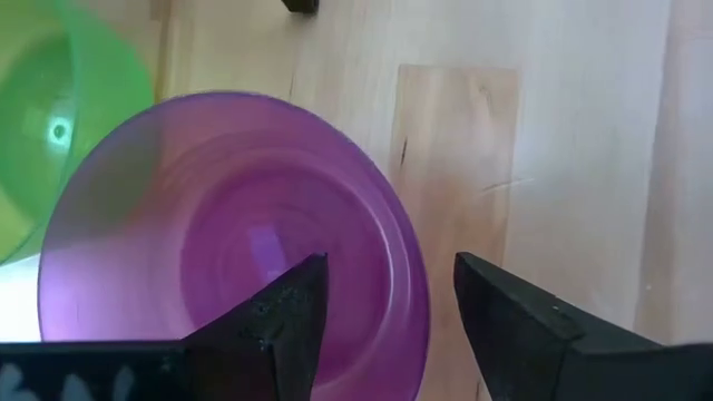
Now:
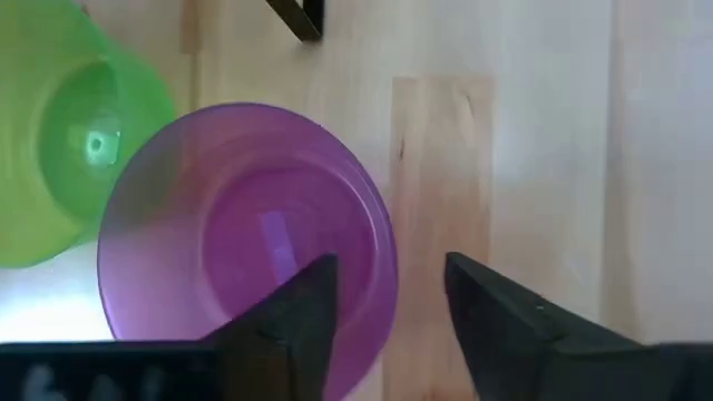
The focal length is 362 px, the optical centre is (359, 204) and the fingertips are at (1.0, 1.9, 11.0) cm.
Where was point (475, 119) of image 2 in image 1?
[493, 117]
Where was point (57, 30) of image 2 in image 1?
out of view
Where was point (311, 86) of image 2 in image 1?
[299, 69]
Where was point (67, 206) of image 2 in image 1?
[18, 202]
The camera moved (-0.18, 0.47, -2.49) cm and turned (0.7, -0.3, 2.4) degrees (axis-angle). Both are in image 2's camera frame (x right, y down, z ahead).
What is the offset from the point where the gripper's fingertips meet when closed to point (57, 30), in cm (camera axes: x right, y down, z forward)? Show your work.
Match in image 1: out of view, so can't triangulate
Estimated depth ≈ 18.2 cm
Right of the camera ≈ -15.4 cm
Down from the camera ≈ -8.8 cm
From the fingertips = (right, down, depth) − fingertips = (-15.4, -8.8, 18.2) − (1.0, 1.9, 11.0) = (-16.4, -10.7, 7.2) cm
Would closing now pinch that exact spot? no
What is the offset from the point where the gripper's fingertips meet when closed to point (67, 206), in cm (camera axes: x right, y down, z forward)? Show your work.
Match in image 1: (18, 202)
Lens distortion: small
Without the rotation = (18, 202) rotated by (-0.7, 0.3, -2.4) degrees = (22, 221)
Shift in x = 22 − 67 = -45 px
Pixels from centre = 22 − 359 = -337 px
Depth = (focal length × move right − pixels from centre × move ahead) ÷ shift = (362 × (-0.18) − (-337) × (-2.49)) ÷ (-45) = (-65.16 − 839.13) ÷ (-45) = -904.29 ÷ (-45) = 20.1 cm
Right of the camera ≈ -16.5 cm
Down from the camera ≈ 0.1 cm
From the fingertips = (right, down, depth) − fingertips = (-16.5, 0.1, 20.1) − (1.0, 1.9, 11.0) = (-17.5, -1.8, 9.1) cm
Would closing now pinch that exact spot? no
